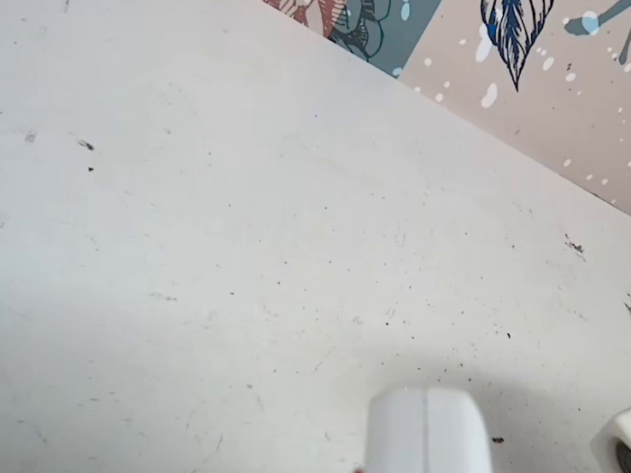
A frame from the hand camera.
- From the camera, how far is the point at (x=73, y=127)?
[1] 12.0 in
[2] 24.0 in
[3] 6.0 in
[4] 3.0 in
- [1] 12.0 in
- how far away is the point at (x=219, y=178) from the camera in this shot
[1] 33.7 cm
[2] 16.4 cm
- [1] 33.7 cm
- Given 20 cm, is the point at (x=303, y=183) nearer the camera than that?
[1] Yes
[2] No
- [2] No
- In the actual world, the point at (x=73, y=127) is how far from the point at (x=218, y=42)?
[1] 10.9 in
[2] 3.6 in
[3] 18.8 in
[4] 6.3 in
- [4] 6.3 in
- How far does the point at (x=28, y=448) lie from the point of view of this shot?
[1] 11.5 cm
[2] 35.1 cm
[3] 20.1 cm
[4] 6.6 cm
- [3] 20.1 cm
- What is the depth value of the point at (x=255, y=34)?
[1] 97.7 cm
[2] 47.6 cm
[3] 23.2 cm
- [2] 47.6 cm
